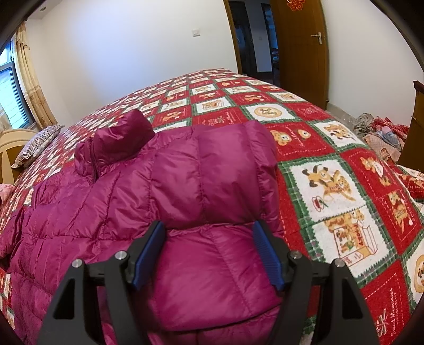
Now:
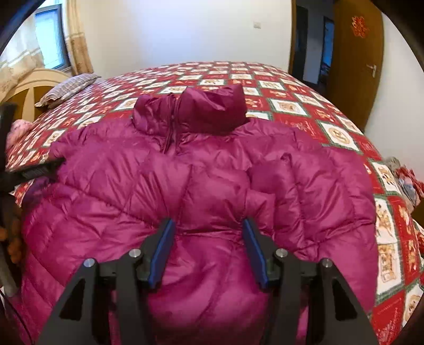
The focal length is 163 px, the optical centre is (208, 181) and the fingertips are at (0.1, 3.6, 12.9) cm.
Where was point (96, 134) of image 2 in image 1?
[52, 185]
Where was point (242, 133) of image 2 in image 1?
[146, 150]
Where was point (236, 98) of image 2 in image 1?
[132, 123]
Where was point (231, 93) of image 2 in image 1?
[125, 120]
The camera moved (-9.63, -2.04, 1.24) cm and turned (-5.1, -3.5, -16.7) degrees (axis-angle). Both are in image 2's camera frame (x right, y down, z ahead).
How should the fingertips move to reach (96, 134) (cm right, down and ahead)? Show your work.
Same point in image 1: (52, 185)
Lens distortion: too large to triangulate
Depth ≈ 20.2 cm
Right of the camera ≈ -17.4 cm
Down from the camera ≈ -7.2 cm
Offset = (right, down, depth) − fingertips = (-17.4, -7.2, 20.2) − (0.1, 3.6, 12.9) = (-17.5, -10.8, 7.3) cm
Would closing now pinch that exact spot? no
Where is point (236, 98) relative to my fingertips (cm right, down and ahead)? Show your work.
Same point in image 1: (132, 123)
Lens distortion: too large to triangulate
Depth ≈ 18.0 cm
Right of the camera ≈ 3.4 cm
Down from the camera ≈ -10.1 cm
Offset = (right, down, depth) − fingertips = (3.4, -10.1, 18.0) − (0.1, 3.6, 12.9) = (3.3, -13.7, 5.1) cm
Would closing now pinch that exact spot? no
